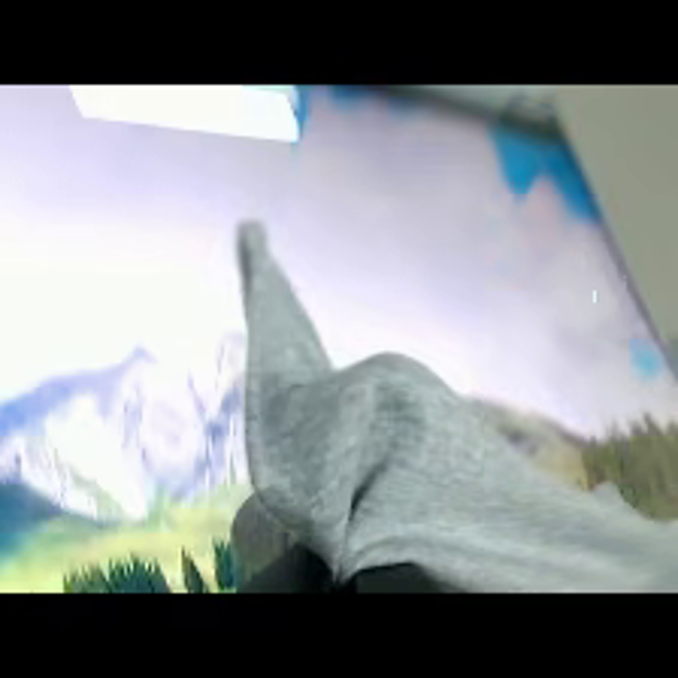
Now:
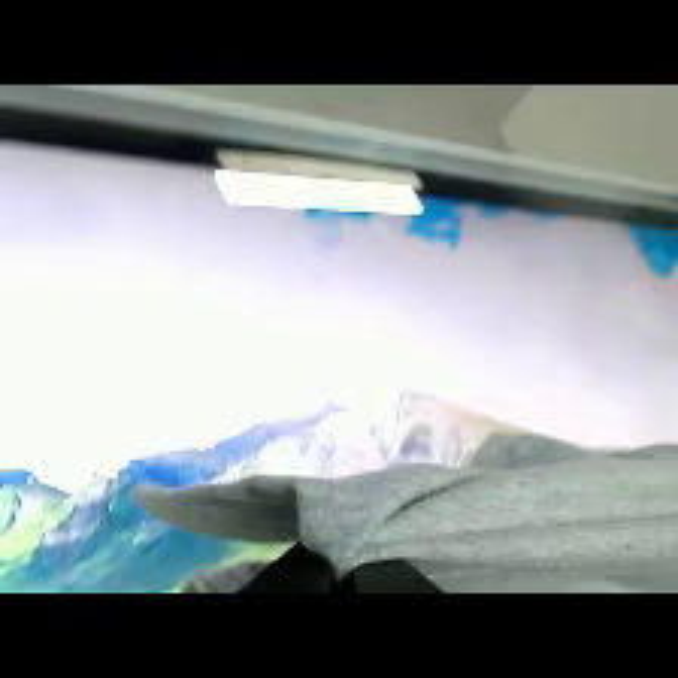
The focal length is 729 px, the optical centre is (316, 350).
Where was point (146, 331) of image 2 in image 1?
out of view
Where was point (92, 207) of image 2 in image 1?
out of view
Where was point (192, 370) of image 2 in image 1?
out of view
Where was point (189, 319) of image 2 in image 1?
out of view
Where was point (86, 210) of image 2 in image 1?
out of view
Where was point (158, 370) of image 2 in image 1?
out of view
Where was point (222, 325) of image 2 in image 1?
out of view
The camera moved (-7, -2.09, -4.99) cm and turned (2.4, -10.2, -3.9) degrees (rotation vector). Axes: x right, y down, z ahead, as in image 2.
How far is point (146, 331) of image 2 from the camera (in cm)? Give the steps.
Same point in image 1: out of view, so can't triangulate
Estimated depth ≈ 56.3 cm
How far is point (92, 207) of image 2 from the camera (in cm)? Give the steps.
Same point in image 1: out of view, so can't triangulate
Estimated depth ≈ 59.8 cm
